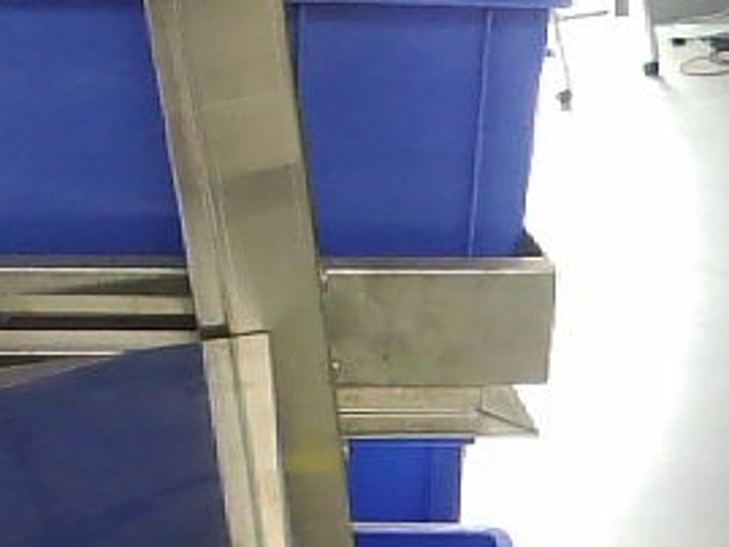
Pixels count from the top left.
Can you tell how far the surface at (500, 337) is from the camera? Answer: about 75.2 cm
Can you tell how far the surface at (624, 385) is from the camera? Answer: about 278.4 cm
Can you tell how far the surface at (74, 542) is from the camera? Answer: about 48.8 cm
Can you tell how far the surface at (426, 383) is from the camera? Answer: about 75.6 cm
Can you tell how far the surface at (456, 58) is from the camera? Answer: about 74.4 cm
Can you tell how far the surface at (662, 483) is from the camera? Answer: about 240.3 cm
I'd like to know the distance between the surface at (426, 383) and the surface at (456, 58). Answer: about 18.2 cm
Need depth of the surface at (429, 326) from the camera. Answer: about 74.4 cm
